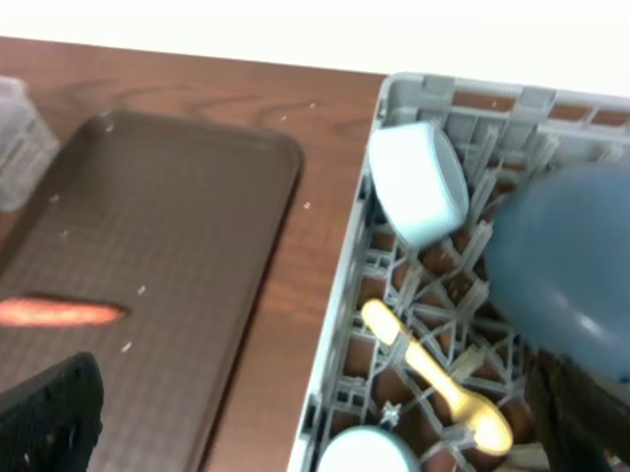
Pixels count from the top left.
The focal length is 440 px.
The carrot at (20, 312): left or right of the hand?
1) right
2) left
2
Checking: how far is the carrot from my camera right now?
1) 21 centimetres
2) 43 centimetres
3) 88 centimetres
2
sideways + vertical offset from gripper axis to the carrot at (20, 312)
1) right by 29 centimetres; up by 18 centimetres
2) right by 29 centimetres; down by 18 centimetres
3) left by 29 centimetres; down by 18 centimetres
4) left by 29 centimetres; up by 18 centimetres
3
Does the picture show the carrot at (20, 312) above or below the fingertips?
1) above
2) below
1
